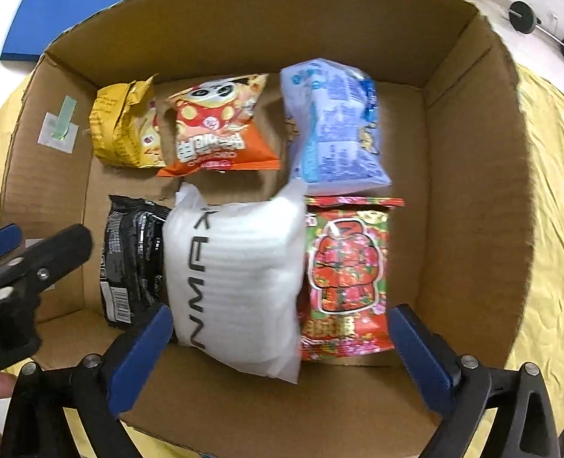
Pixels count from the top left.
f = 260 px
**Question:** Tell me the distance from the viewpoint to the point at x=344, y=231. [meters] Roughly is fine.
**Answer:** Its depth is about 0.15 m.

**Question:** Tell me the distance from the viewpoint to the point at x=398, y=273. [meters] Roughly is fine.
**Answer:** Its depth is about 0.17 m.

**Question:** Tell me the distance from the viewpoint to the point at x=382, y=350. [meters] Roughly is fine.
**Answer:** Its depth is about 0.15 m.

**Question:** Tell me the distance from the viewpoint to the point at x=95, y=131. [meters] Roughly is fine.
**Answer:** Its depth is about 0.15 m.

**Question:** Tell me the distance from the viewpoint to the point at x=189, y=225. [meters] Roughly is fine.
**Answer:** Its depth is about 0.13 m.

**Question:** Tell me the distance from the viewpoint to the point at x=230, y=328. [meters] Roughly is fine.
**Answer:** Its depth is about 0.12 m.

